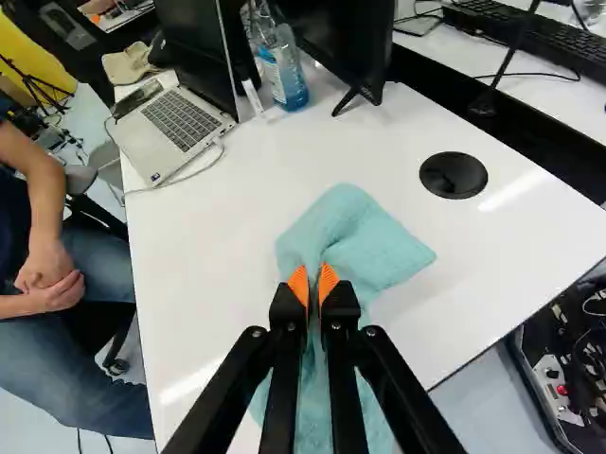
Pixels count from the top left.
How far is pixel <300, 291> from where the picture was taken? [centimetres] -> It's about 15.4 cm away.
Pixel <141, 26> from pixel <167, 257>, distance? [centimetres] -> The distance is about 182.7 cm.
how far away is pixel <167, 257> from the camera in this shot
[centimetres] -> That's 36.2 cm.
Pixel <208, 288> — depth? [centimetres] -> Estimated at 32.1 cm.
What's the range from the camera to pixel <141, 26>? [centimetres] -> It's about 133.1 cm away.
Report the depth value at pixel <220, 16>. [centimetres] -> 36.2 cm, roughly.
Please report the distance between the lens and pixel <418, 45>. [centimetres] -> I'd estimate 48.7 cm.
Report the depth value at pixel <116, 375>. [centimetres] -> About 105.4 cm from the camera.
